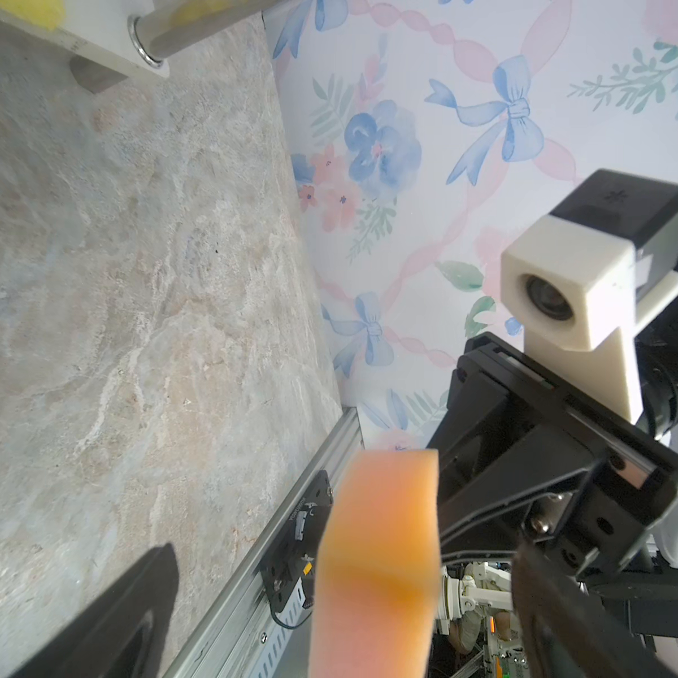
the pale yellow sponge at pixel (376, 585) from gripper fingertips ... 0.010 metres
